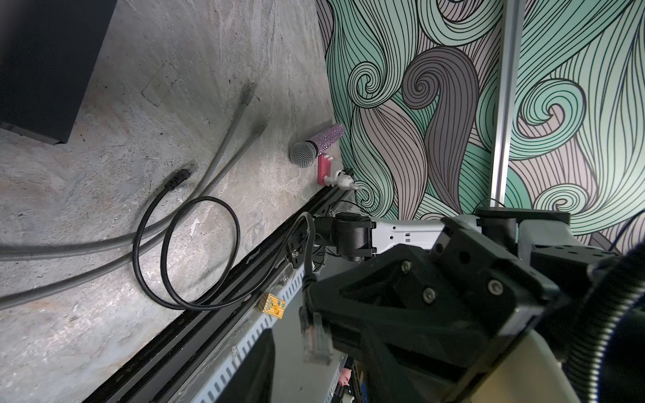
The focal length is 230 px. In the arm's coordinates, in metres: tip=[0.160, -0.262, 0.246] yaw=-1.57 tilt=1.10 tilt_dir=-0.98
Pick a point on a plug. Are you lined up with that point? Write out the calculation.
Plug: at (315, 338)
Spot straight below the gripper: (103, 273)
Offset right in the picture ≈ 0.006 m
Offset up in the picture ≈ -0.003 m
Picture right, in the arm's axes = (cos(yaw), sin(yaw)) = (cos(-1.57), sin(-1.57)) = (0.001, -1.000)
Picture up, in the arm's axes = (-sin(yaw), cos(yaw)) = (1.000, 0.001)
Move = offset right × picture right + offset up × picture up = 0.006 × (0.001, -1.000) + (-0.003) × (1.000, 0.001) = (-0.003, -0.006) m
Target = tip + move = (0.160, -0.262) + (-0.003, -0.006) = (0.157, -0.268) m
Distance to move = √((-0.003)² + (-0.006)²) = 0.007 m
Lined up (within 0.02 m)? 0.007 < 0.02, so yes
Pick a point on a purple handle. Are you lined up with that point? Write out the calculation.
Purple handle: at (313, 146)
Spot straight below the gripper: (103, 273)
Offset right in the picture ≈ 0.318 m
Offset up in the picture ≈ 0.190 m
Picture right, in the arm's axes = (cos(yaw), sin(yaw)) = (cos(-1.57), sin(-1.57)) = (0.001, -1.000)
Picture up, in the arm's axes = (-sin(yaw), cos(yaw)) = (1.000, 0.001)
Move = offset right × picture right + offset up × picture up = 0.318 × (0.001, -1.000) + 0.190 × (1.000, 0.001) = (0.190, -0.318) m
Target = tip + move = (0.160, -0.262) + (0.190, -0.318) = (0.350, -0.580) m
Distance to move = √(0.190² + (-0.318)²) = 0.370 m
Lined up (within 0.02 m)? 0.370 ≥ 0.02, so no
